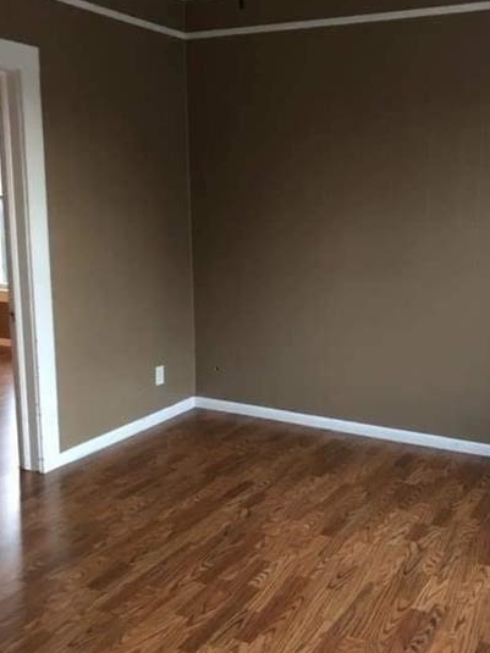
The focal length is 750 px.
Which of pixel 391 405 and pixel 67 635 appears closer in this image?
pixel 67 635

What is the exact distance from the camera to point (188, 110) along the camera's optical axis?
4.99m

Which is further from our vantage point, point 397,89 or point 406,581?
point 397,89

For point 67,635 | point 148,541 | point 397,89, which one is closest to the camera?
point 67,635

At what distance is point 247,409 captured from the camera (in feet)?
16.9

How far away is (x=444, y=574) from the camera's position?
9.84 feet

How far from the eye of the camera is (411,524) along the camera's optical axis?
3460 millimetres

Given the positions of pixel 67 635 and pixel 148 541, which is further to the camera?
pixel 148 541

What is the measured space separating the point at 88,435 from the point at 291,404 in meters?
1.34

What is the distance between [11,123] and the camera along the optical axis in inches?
152

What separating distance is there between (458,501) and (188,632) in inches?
66.0

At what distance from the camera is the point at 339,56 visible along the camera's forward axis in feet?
14.4

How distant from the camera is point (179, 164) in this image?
4.98 metres

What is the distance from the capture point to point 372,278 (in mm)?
4498

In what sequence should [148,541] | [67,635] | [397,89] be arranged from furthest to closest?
[397,89] → [148,541] → [67,635]

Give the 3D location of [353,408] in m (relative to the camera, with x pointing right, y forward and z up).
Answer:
(0.69, 4.72, -0.52)

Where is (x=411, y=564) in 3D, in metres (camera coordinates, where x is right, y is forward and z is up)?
(0.70, 3.09, -1.00)

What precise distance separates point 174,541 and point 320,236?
2146 millimetres

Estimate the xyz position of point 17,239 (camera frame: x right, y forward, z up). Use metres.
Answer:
(-1.18, 3.97, 0.45)

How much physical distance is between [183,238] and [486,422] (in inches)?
90.5

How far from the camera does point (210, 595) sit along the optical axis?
288cm

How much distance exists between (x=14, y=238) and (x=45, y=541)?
1.58 metres

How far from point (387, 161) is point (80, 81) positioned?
70.0 inches
